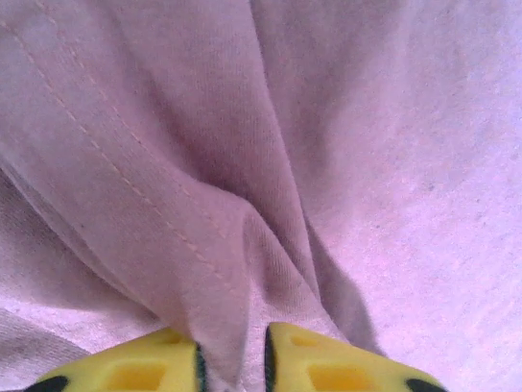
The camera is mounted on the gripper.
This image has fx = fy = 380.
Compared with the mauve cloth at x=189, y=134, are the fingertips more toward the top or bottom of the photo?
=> The fingertips are nearer the bottom of the photo than the mauve cloth at x=189, y=134.
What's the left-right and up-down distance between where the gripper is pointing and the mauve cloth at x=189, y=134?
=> In the plane at right angles to the fingers, the tool must move to align with the mauve cloth at x=189, y=134 by 0.5 inches left and 1.8 inches up.
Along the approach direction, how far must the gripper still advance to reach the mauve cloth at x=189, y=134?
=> The mauve cloth at x=189, y=134 lies ahead of the gripper tips, along the gripper axis, by 0.8 inches.
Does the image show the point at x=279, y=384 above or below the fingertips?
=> The point at x=279, y=384 appears below the fingertips in the image.
